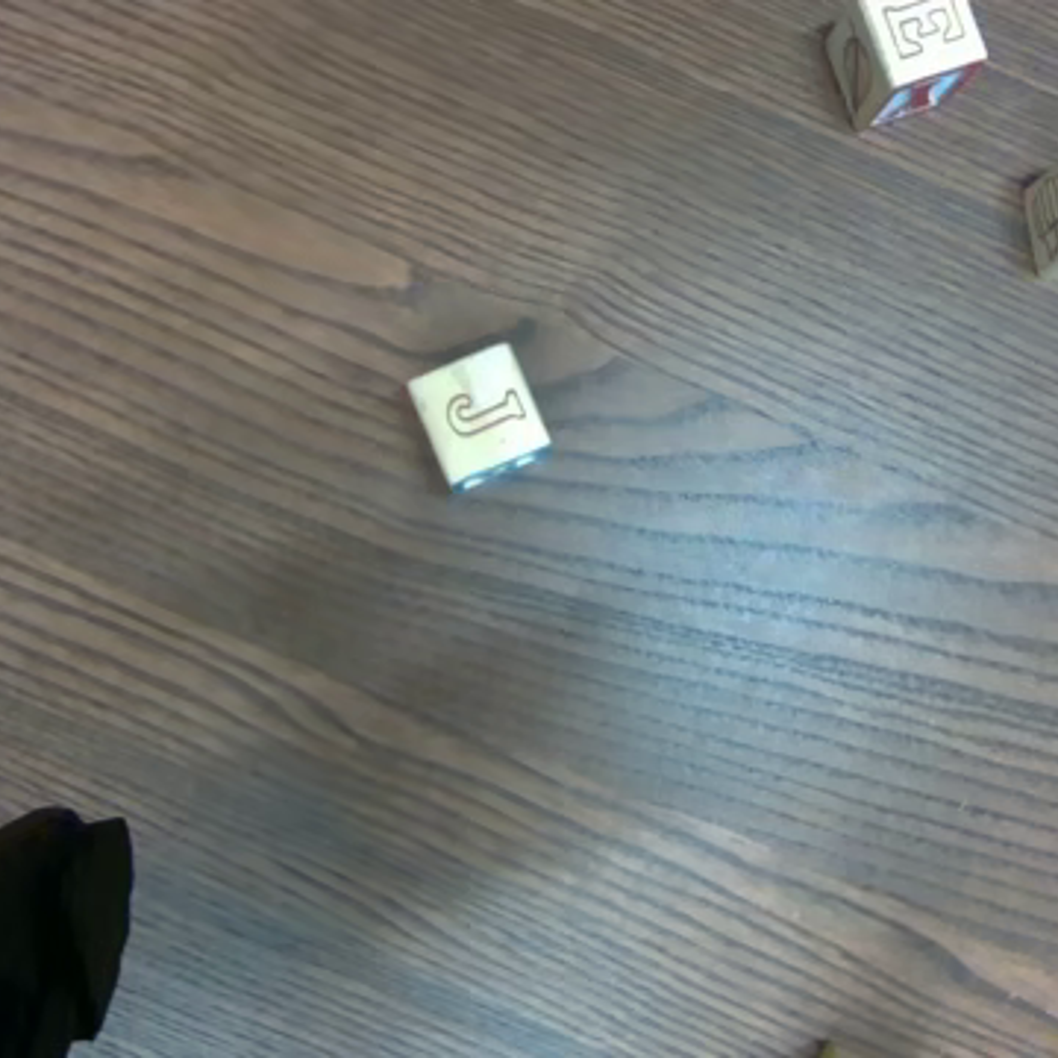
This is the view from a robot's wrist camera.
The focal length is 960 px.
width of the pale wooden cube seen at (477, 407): 3 cm.
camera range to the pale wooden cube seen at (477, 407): 26 cm.
